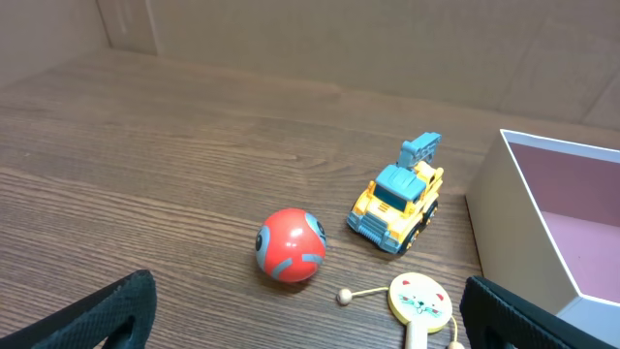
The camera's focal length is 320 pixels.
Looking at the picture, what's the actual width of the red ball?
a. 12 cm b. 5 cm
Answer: b.
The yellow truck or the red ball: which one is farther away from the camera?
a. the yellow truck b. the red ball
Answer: a.
